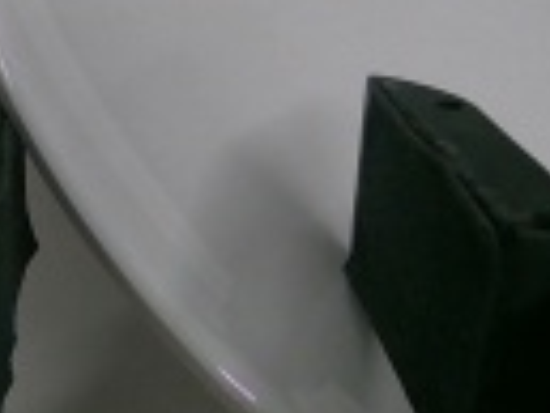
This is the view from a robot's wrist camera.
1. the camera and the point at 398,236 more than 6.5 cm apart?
Yes.
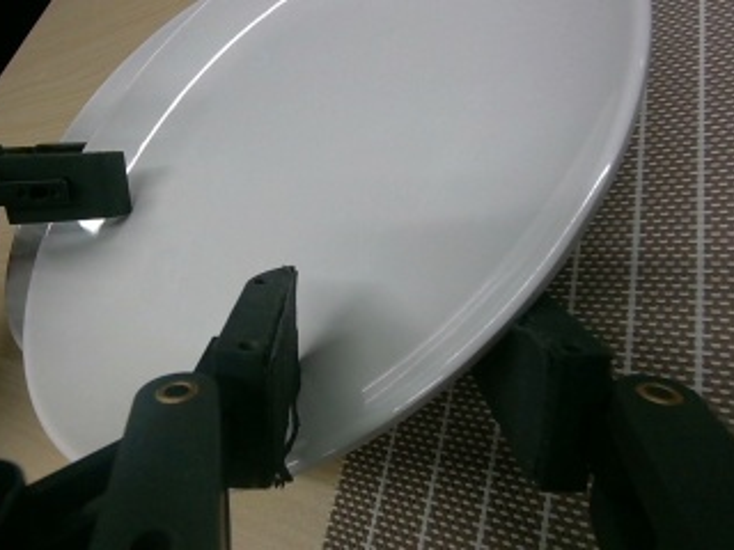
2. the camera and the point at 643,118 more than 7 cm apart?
Yes.
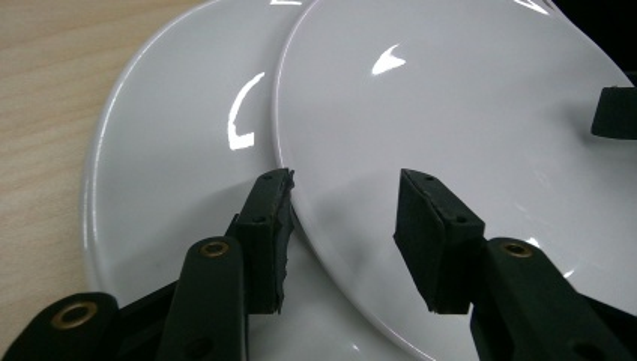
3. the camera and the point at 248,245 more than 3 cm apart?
Yes.
